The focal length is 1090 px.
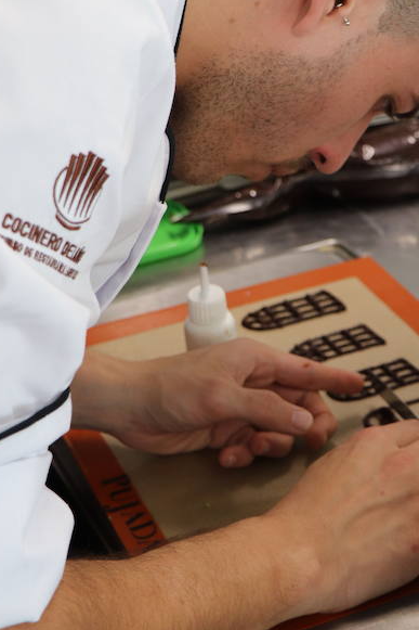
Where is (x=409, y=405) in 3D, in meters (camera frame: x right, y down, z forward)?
(0.19, 0.08, 1.03)

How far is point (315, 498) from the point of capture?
33.8 inches

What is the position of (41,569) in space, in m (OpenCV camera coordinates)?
(-0.10, 0.16, 0.69)

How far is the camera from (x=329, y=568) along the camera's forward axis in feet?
2.66

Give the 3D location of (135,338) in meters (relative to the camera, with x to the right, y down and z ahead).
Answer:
(-0.08, 0.03, 1.18)

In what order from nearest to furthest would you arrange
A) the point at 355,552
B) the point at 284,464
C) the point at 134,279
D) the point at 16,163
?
the point at 16,163
the point at 355,552
the point at 284,464
the point at 134,279

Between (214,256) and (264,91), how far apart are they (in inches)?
18.6

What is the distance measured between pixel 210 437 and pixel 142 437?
0.06 meters

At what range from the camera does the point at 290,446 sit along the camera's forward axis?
986 millimetres

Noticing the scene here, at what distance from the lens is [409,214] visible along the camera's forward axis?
1.37 meters

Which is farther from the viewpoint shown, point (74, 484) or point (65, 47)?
point (74, 484)

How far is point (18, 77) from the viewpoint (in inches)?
24.6

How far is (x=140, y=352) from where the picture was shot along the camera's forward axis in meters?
1.16

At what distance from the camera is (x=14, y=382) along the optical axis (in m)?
0.66

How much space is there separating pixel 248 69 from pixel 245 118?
2.5 inches

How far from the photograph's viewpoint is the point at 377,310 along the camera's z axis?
3.83 feet

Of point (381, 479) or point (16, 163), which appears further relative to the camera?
point (381, 479)

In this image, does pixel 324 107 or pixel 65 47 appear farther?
pixel 324 107

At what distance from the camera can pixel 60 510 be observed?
2.39 feet

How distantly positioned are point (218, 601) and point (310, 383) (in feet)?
0.99

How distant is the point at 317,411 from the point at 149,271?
1.23ft

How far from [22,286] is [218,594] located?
28 cm

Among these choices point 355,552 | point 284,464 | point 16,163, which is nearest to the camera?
point 16,163
